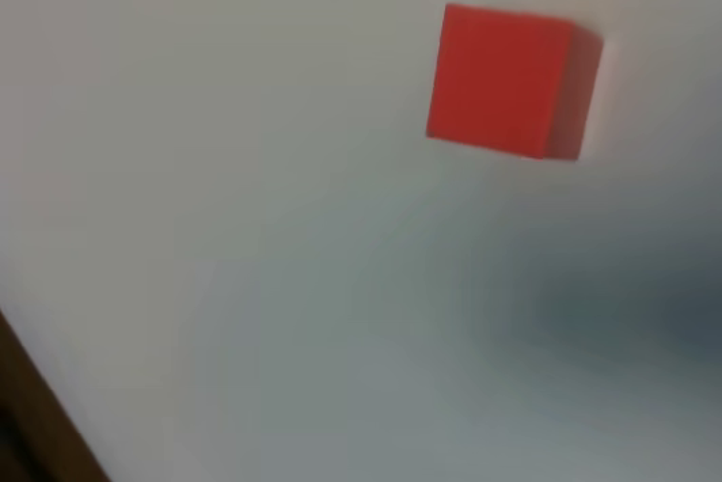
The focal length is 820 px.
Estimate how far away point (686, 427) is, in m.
0.259
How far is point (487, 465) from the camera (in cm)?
29.3
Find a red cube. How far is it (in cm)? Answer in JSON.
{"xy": [509, 80], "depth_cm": 23.1}
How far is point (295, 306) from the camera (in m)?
0.317
